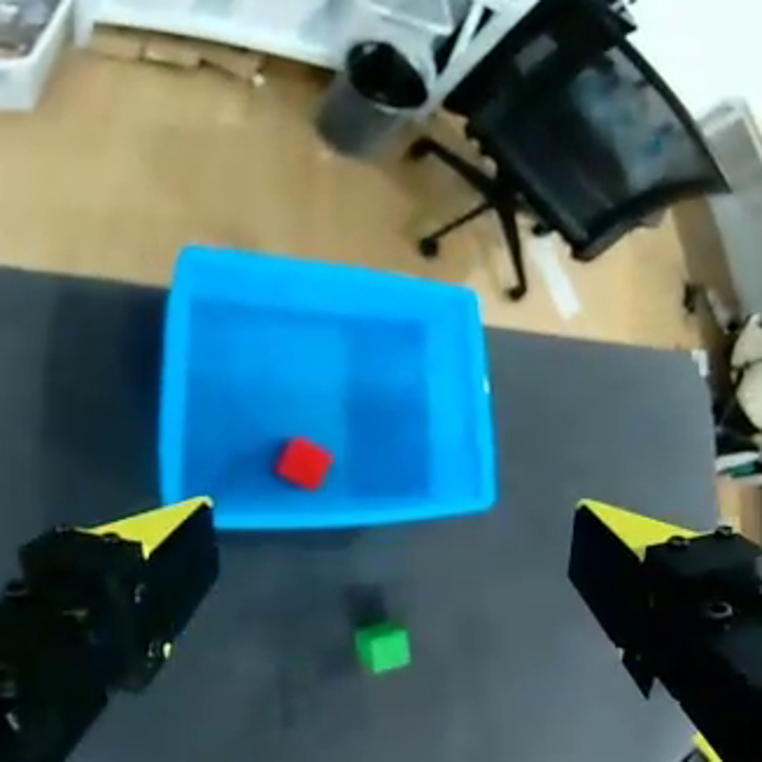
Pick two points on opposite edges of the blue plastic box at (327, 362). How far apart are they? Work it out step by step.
True size ≈ 17.1 cm
Edge pixels: (327, 264), (327, 527)
Size in pixels = 527 − 264 = 263 px
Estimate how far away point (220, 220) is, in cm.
113.8
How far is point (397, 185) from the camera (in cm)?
145.2
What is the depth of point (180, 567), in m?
0.086
